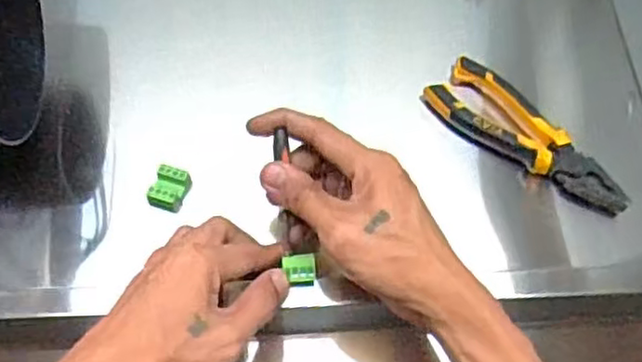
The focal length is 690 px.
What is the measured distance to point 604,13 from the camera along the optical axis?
596 mm

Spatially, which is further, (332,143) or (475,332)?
(332,143)

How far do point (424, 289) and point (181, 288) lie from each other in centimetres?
13.2

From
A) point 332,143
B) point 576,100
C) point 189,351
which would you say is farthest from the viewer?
point 576,100

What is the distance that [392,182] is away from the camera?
1.317ft

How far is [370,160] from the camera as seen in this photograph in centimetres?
40.8

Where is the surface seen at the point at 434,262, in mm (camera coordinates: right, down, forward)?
(63, 45, 380)

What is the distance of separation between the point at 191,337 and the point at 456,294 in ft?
0.47

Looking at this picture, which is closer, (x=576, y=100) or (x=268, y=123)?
(x=268, y=123)

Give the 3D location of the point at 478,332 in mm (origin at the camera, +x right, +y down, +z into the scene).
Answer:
(84, 81, 367)

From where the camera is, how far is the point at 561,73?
26.99 inches

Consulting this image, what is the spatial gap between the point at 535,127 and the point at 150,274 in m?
0.29

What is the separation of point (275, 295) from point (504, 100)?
23.6cm

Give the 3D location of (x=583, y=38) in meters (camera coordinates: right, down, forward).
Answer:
(0.239, -0.129, 0.636)

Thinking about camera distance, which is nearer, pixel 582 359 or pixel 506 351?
pixel 506 351

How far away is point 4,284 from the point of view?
1.799 feet

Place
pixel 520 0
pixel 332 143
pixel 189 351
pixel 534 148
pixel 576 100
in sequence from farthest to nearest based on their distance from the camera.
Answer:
pixel 520 0 > pixel 576 100 > pixel 534 148 > pixel 332 143 > pixel 189 351

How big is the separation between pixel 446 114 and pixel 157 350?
0.28 metres

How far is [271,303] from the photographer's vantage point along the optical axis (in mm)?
407

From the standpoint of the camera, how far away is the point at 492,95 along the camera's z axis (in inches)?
20.73

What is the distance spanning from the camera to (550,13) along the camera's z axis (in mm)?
708

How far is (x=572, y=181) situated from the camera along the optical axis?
489mm

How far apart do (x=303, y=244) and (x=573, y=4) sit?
0.39 metres
